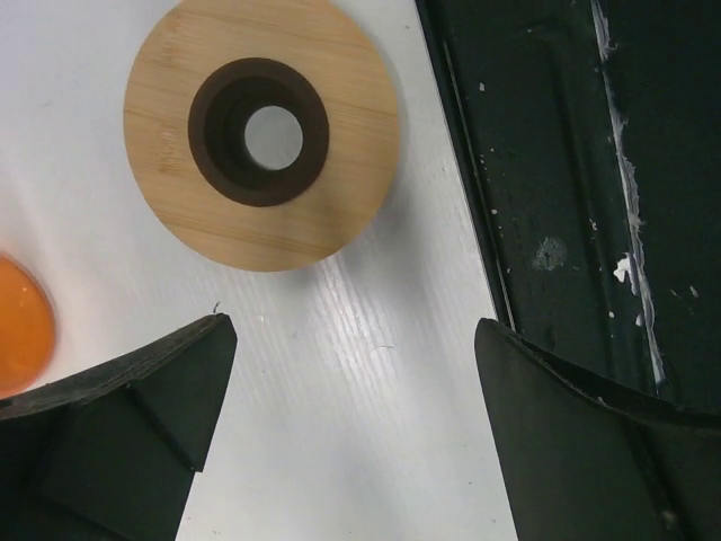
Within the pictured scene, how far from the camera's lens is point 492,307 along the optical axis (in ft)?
0.74

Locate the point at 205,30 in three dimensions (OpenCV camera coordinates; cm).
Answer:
(-6.5, -10.0, 17.8)

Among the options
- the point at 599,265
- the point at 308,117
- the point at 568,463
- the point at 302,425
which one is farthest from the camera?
the point at 302,425

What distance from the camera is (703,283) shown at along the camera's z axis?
0.21 meters

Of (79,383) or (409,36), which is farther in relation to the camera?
(409,36)

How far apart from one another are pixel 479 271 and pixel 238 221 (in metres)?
0.12

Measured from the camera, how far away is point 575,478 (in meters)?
0.08

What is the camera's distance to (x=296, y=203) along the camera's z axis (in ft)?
0.63

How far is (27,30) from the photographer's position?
206 mm

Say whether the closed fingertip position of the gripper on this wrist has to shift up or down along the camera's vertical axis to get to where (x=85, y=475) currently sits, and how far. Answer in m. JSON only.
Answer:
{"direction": "down", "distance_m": 0.017}

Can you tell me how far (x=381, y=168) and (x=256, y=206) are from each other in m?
0.06

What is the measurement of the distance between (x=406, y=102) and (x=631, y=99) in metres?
0.10

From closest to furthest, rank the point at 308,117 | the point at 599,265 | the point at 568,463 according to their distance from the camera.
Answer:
1. the point at 568,463
2. the point at 308,117
3. the point at 599,265

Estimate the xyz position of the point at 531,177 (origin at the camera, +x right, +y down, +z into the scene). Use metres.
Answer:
(0.079, -0.046, 0.209)

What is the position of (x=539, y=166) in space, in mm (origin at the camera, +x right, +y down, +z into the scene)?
(82, -51, 207)

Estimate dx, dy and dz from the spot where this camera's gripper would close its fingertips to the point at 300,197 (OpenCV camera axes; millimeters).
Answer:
(-24, -50, 43)

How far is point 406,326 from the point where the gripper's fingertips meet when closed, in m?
0.09

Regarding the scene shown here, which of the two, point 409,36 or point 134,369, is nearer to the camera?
point 134,369

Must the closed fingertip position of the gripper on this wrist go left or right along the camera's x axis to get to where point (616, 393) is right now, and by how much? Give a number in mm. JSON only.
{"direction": "right", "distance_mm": 52}

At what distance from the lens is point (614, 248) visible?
21.3cm

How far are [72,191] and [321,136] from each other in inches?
5.38

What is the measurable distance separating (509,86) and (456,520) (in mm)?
236

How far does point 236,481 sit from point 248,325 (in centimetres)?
9.8

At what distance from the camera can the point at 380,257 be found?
0.729 ft

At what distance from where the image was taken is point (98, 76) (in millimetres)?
209

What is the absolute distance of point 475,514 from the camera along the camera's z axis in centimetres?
25.4

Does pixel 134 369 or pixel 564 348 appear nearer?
pixel 134 369
